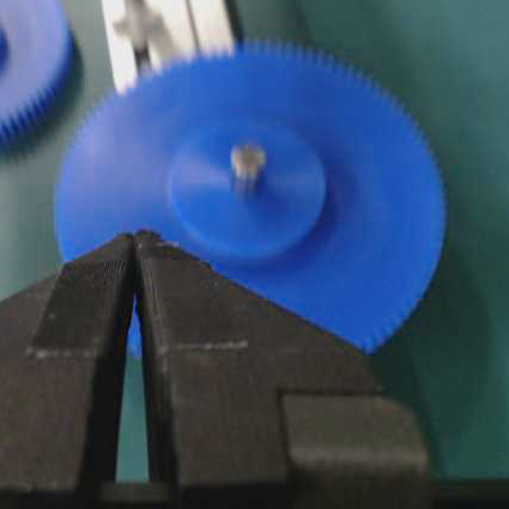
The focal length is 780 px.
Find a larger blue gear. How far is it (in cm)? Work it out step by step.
Location: (337, 236)
Endpoints: (84, 123), (444, 233)
Size in the image = √((444 - 84)² + (233 - 123)²) = 376 px
True size ≈ 14.7 cm
Distance = focal length × true size / size in the image = 780 × 14.7 / 376 = 30.5 cm
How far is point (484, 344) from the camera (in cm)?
32.0
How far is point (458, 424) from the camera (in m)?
0.306
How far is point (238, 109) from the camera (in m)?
0.319
